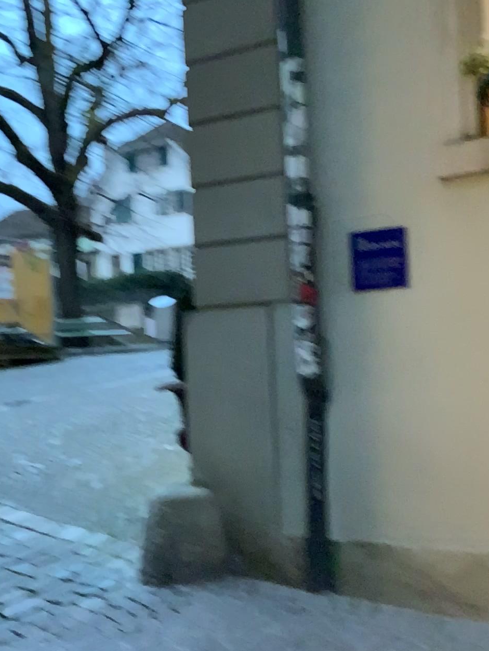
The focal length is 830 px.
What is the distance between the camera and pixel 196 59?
14.2 ft

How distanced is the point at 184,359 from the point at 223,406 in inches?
13.8

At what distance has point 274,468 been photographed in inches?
161

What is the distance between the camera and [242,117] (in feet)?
13.7

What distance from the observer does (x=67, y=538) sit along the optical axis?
15.2 ft

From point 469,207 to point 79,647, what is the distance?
244 centimetres

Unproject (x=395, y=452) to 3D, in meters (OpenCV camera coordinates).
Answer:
(0.69, 0.58, 3.81)

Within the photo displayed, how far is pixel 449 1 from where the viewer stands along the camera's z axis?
12.2ft

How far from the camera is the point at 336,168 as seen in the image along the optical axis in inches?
155

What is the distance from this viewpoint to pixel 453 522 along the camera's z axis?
3669 mm

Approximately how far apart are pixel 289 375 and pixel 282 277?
0.48 metres

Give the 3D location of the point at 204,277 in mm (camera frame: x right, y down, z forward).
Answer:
(-208, -248, 4312)

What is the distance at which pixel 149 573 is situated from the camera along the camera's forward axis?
3.99 meters

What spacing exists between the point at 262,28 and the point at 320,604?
2.75 meters

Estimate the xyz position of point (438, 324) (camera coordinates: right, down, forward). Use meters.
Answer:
(0.86, -0.01, 3.71)

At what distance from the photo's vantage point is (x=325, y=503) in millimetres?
3961
